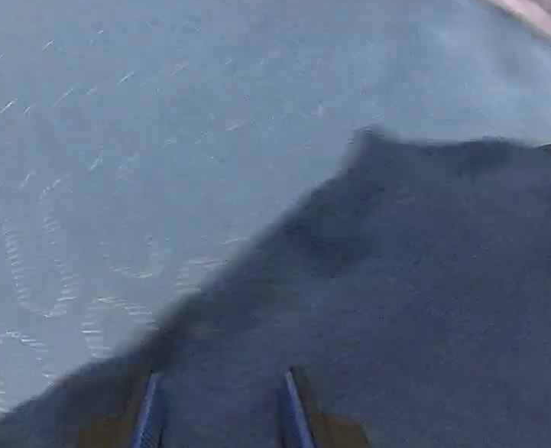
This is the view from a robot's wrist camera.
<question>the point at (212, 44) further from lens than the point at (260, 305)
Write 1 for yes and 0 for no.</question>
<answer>1</answer>
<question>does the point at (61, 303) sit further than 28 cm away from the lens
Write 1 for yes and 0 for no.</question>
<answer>0</answer>
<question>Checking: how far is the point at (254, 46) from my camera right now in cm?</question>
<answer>I'd say 28.1 cm.</answer>
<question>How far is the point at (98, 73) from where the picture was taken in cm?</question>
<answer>23.2 cm.</answer>
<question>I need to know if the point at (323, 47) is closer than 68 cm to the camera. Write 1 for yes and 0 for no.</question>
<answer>1</answer>
